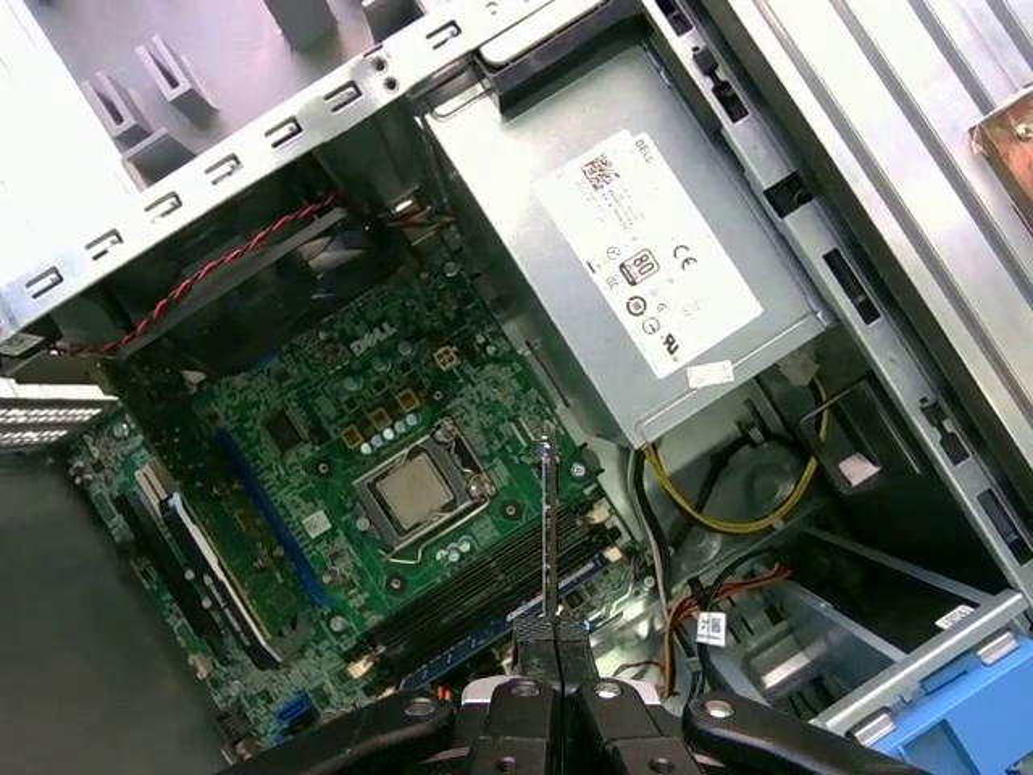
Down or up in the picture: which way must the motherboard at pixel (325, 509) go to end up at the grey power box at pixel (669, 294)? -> up
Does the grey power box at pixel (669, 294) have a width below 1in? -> no
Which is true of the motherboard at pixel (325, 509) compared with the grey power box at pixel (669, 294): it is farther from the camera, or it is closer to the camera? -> farther
